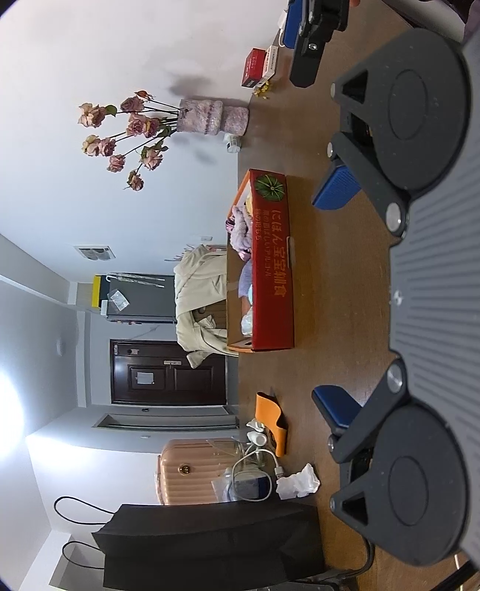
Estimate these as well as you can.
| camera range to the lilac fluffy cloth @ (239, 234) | 55.7 cm |
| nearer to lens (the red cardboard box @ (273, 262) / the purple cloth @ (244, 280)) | the red cardboard box |
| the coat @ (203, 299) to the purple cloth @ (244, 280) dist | 78.5 cm |
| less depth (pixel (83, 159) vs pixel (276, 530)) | pixel (276, 530) |
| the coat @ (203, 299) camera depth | 134.7 cm |
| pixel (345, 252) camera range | 30.8 cm |
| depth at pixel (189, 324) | 133.5 cm |
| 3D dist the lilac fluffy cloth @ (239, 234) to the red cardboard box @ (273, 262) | 14.8 cm |
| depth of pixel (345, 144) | 7.9 cm |
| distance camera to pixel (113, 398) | 431.6 cm |
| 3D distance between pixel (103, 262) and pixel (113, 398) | 288.6 cm |
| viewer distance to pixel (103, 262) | 263.1 cm |
